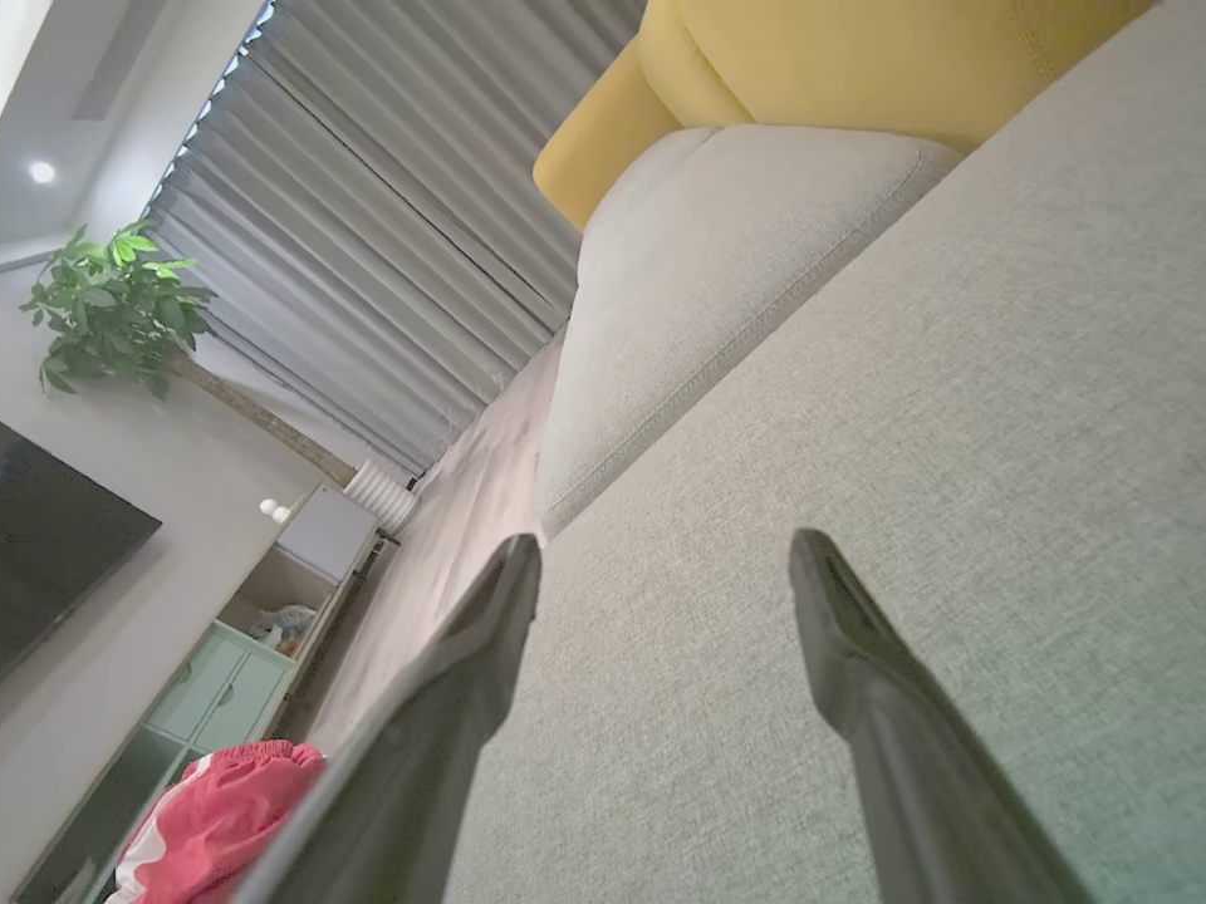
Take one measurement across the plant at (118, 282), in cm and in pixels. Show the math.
Real span ~ 70.2 cm
Opposite edges: (113, 381), (121, 229)
Span in the image = sqrt((121 - 113)**2 + (381 - 229)**2) = 152 px
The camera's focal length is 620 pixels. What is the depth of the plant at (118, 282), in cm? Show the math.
Distance from the camera = focal length * real span / span in the image = 620 * 70.2 / 152 = 286.3 cm
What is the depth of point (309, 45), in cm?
296.7
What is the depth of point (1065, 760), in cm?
13.7
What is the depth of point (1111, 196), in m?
0.237
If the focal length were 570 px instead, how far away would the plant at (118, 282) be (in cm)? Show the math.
Distance from the camera = focal length * real span / span in the image = 570 * 70.2 / 152 = 263.2 cm
